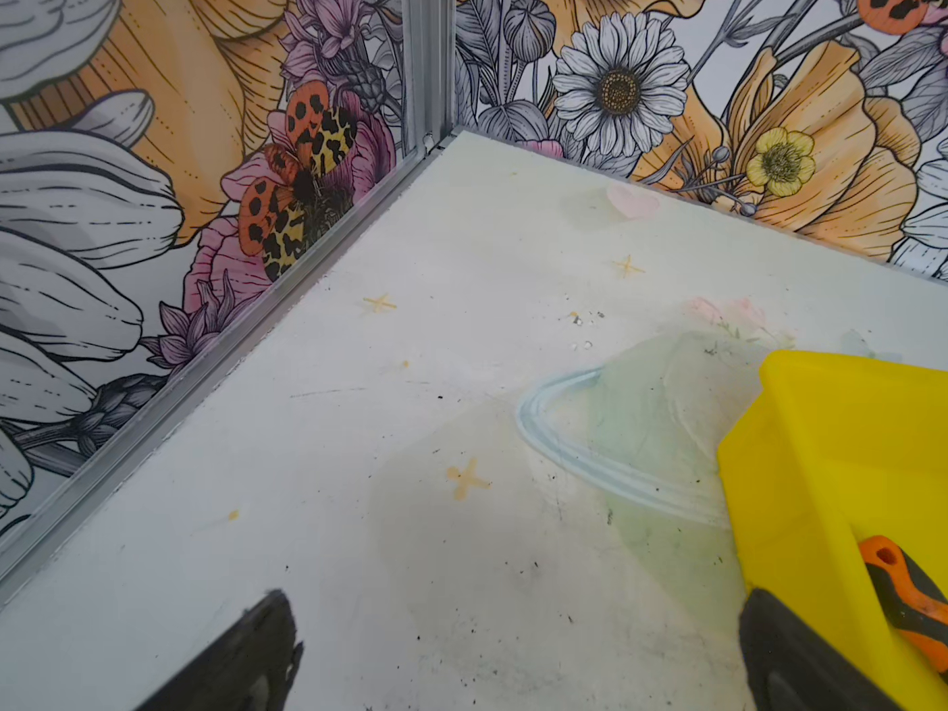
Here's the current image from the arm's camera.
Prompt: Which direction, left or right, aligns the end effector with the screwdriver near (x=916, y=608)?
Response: To bring the tool in line with the screwdriver, nudge it right.

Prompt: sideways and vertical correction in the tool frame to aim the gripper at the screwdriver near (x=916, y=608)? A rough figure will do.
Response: To line the gripper up with the screwdriver near (x=916, y=608) in its own frame, it should move 18 cm right and 10 cm down.

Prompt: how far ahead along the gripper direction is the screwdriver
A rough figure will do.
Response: Moving straight along its axis, the tool tip reaches the level of the screwdriver after 8 cm.

